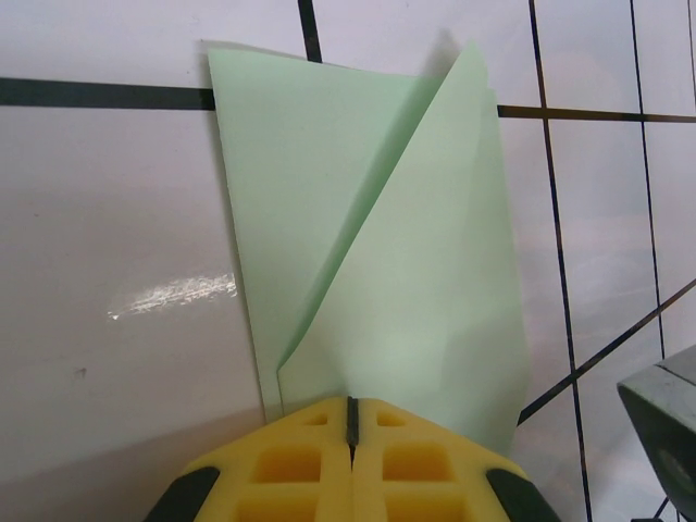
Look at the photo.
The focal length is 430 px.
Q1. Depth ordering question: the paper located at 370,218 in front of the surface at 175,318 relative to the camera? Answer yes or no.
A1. no

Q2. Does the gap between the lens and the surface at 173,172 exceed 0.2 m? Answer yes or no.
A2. no

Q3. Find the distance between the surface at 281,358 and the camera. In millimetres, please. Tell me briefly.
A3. Looking through the camera, the surface at 281,358 is about 88 mm away.

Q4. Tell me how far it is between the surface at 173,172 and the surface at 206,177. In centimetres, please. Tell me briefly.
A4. Straight-line distance, the surface at 173,172 to the surface at 206,177: 0.6 cm.

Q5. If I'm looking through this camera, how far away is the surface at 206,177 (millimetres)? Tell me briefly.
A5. The camera sees the surface at 206,177 at a depth of 79 mm.

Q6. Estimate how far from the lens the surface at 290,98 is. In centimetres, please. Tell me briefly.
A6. The camera is separated from the surface at 290,98 by 9.0 cm.

